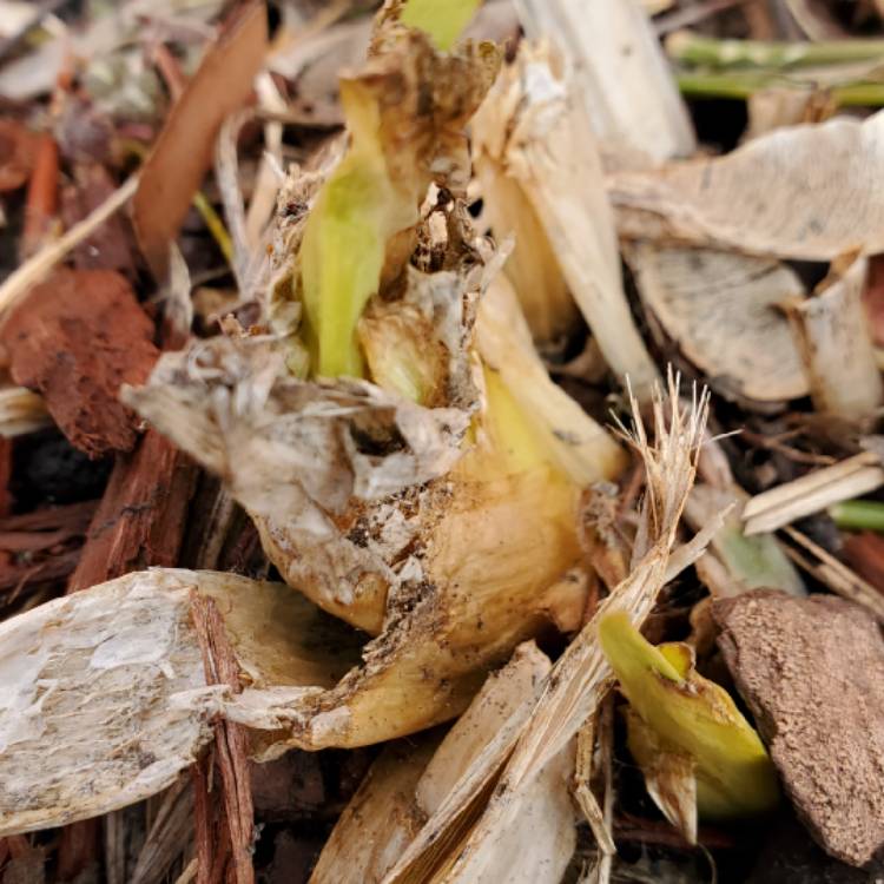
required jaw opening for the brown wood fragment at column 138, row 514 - 1.3 cm.
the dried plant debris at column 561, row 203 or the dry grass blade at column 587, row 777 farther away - The dried plant debris.
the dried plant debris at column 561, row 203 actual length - 5.3 cm.
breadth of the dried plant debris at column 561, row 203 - 1.7 cm.
